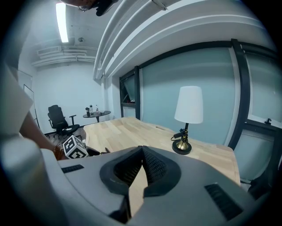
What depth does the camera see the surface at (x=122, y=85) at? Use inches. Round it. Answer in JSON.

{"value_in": 80}

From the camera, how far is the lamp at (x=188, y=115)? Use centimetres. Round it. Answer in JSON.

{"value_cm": 27}

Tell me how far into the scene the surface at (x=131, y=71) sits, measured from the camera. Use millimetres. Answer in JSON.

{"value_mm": 1466}

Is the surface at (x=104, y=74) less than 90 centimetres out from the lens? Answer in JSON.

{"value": false}

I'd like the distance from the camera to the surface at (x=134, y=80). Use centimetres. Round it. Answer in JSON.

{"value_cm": 159}

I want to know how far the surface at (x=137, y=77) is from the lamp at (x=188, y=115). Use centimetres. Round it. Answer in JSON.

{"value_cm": 136}

